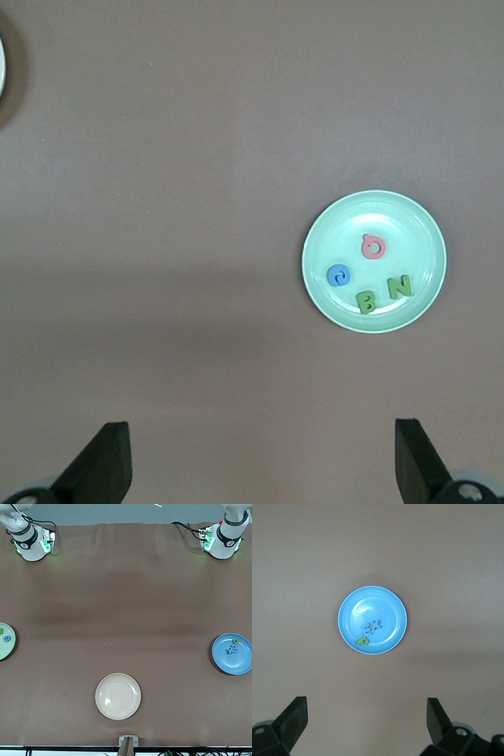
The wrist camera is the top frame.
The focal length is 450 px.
Compared with the surface at column 466, row 484, is the surface at column 380, row 269 closer to the camera? Return a boolean. false
Could you estimate how far the green plate located at column 401, row 232 is from the camera (cm)? Roughly is fine. ~62 centimetres
what is distance of the surface at column 115, row 384 to the camera
Answer in cm. Roughly is fine. ~68 centimetres
Not the pixel distance, the real one: how far is the surface at column 380, row 269 from the green plate located at column 401, row 232 (cm)? Roughly is fine. ~6 centimetres
Depth reading at the surface at column 56, row 409 (cm)? Roughly is fine. ~70 centimetres
